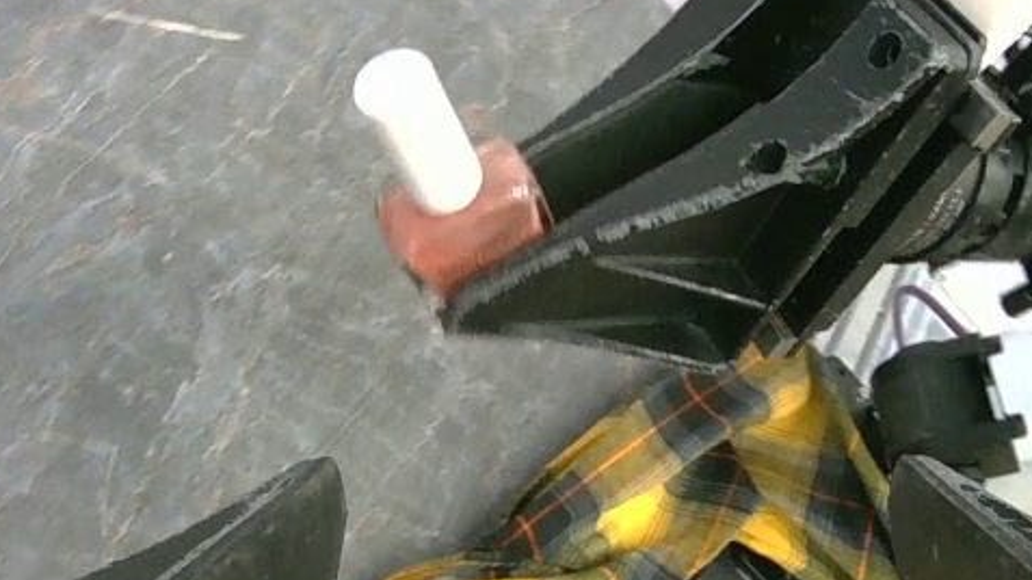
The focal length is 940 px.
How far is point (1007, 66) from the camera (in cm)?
26.2
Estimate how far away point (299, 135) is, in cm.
47.9
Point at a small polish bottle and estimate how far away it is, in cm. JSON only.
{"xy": [464, 211], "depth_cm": 19.4}
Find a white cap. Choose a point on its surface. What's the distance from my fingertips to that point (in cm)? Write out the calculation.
Where the fingertips would meet: at (617, 476), depth: about 14.9 cm
White cap: at (401, 98), depth: about 16.9 cm
Forward = object depth - fingertip depth = 16.9 - 14.9 = 2.0 cm
Right of the fingertips: about -3.9 cm
Down from the fingertips: about -6.6 cm
Straight-line distance = sqrt(forward^2 + right^2 + down^2) = sqrt(2.0^2 + (-3.9)^2 + (-6.6)^2) = 7.9 cm
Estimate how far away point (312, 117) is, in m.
0.489
